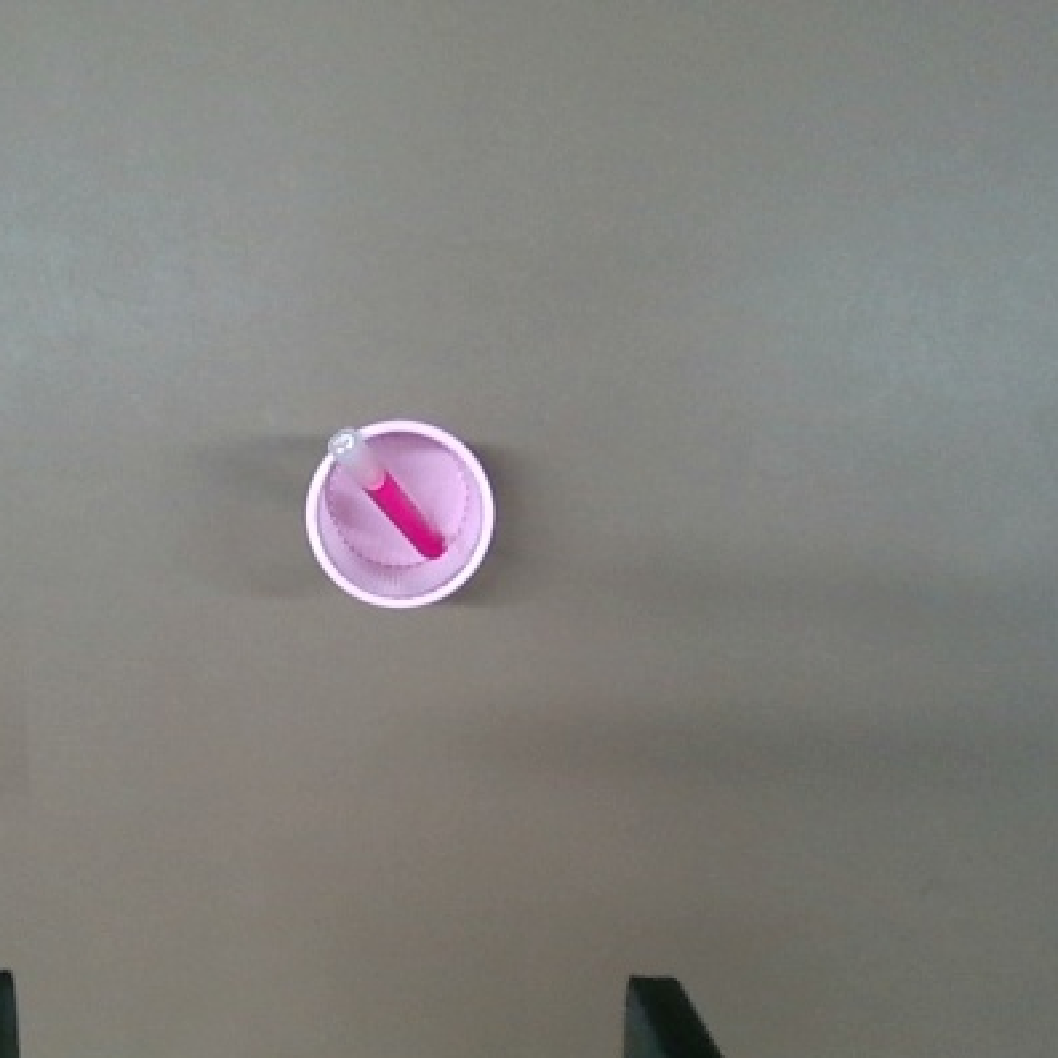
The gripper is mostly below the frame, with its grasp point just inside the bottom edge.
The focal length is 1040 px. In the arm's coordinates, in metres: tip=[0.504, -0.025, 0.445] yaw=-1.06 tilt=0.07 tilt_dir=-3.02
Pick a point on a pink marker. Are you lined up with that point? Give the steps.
Pink marker: at (353, 451)
Spot straight below the gripper: (388, 641)
Error right in the picture ≈ -0.012 m
Error up in the picture ≈ 0.105 m
Picture right, in the arm's axes = (cos(yaw), sin(yaw)) = (cos(-1.06), sin(-1.06)) = (0.489, -0.872)
Picture up, in the arm's axes = (-sin(yaw), cos(yaw)) = (0.872, 0.489)
Move = error right × picture right + error up × picture up = -0.012 × (0.489, -0.872) + 0.105 × (0.872, 0.489) = (0.086, 0.062) m
Target = tip + move = (0.504, -0.025) + (0.086, 0.062) = (0.590, 0.037) m
Distance to move = √(0.086² + 0.062²) = 0.106 m
Lined up (within 0.02 m)? 0.106 ≥ 0.02, so no
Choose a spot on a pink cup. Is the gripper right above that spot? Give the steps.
Pink cup: at (358, 544)
Spot straight below the gripper: (388, 641)
Error right in the picture ≈ -0.016 m
Error up in the picture ≈ 0.058 m
Picture right, in the arm's axes = (cos(yaw), sin(yaw)) = (cos(-1.06), sin(-1.06)) = (0.489, -0.872)
Picture up, in the arm's axes = (-sin(yaw), cos(yaw)) = (0.872, 0.489)
Move = error right × picture right + error up × picture up = -0.016 × (0.489, -0.872) + 0.058 × (0.872, 0.489) = (0.043, 0.042) m
Target = tip + move = (0.504, -0.025) + (0.043, 0.042) = (0.547, 0.017) m
Distance to move = √(0.043² + 0.042²) = 0.060 m
Lined up (within 0.02 m)? 0.060 ≥ 0.02, so no
